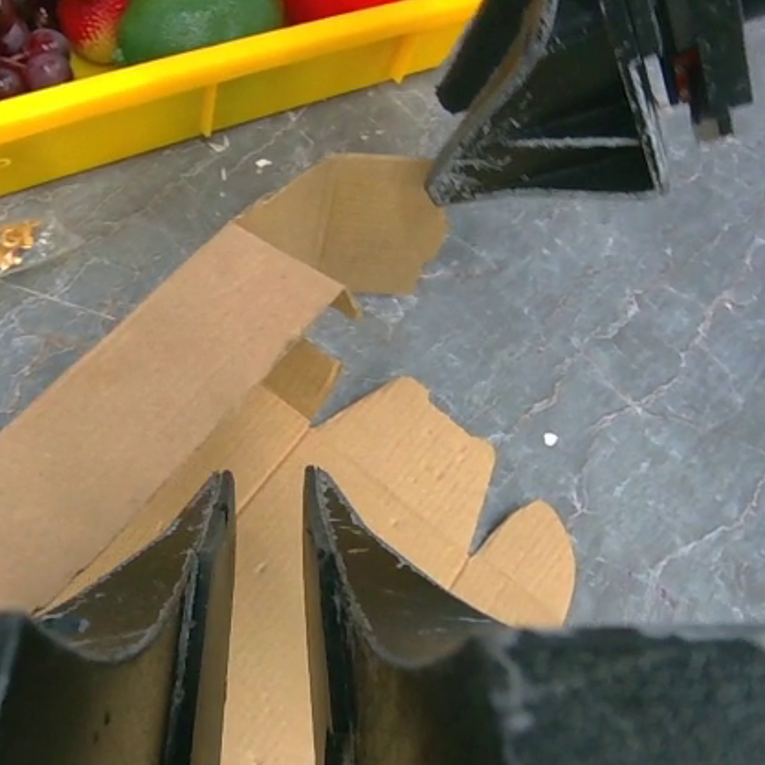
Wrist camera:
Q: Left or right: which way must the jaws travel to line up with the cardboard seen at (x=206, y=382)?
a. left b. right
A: a
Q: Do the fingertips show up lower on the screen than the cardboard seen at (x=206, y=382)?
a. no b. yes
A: b
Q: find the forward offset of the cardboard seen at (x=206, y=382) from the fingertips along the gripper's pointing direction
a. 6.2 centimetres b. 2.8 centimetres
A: a
